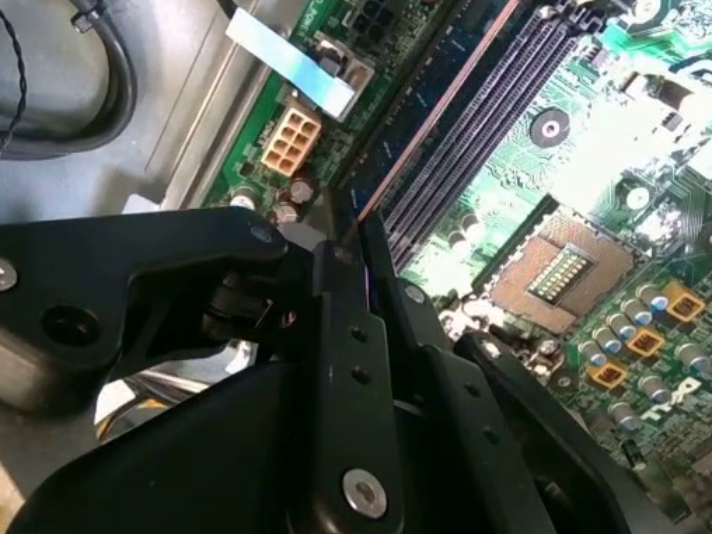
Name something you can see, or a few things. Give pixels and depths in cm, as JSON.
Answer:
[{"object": "ram", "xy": [443, 96], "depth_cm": 13.2}]

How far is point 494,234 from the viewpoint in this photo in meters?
0.185

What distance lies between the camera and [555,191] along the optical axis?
7.03 inches

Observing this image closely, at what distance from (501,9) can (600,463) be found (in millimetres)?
95

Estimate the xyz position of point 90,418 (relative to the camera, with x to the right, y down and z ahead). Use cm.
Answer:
(-3.4, 1.9, 6.9)

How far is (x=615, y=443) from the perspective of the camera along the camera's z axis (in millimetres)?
245

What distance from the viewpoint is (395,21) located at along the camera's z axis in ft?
0.463

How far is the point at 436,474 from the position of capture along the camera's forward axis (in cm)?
8.1

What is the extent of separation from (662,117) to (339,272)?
11.7cm

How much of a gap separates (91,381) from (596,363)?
0.186 meters

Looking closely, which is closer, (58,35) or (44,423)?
(44,423)

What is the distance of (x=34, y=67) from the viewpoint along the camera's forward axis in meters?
0.159

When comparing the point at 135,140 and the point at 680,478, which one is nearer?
the point at 135,140

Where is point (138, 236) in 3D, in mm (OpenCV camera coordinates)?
(-36, -5, 90)

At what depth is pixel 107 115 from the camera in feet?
0.539

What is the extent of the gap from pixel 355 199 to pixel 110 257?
0.283 ft

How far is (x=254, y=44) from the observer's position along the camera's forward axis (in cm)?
13.5

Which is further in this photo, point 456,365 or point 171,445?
point 456,365
